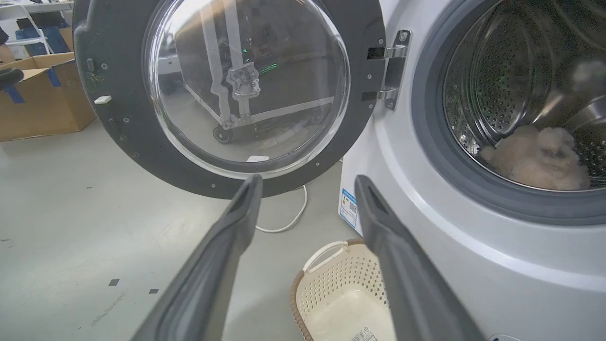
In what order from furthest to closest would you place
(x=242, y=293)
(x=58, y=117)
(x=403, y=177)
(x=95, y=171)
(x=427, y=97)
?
1. (x=58, y=117)
2. (x=95, y=171)
3. (x=242, y=293)
4. (x=403, y=177)
5. (x=427, y=97)

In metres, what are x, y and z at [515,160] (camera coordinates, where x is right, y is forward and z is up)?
(0.435, 0.454, 0.017)

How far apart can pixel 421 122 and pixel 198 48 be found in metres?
0.378

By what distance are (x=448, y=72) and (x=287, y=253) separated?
0.567 metres

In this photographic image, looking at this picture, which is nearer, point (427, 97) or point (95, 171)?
point (427, 97)

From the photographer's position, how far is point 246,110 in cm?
34.8

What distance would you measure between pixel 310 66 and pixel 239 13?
0.109m

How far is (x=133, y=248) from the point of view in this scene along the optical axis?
0.679 metres

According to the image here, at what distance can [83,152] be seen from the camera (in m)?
1.165

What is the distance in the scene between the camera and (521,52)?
0.529 m

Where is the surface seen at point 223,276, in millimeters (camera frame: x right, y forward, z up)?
(-23, 68, -32)

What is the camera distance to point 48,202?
0.844m

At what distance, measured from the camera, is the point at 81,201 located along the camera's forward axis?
85.0 cm

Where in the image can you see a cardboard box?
[42, 94]

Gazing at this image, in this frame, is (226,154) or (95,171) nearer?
(226,154)

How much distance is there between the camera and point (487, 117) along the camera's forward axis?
24.78 inches

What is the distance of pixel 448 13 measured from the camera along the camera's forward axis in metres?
0.327

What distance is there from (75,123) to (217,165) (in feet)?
5.041
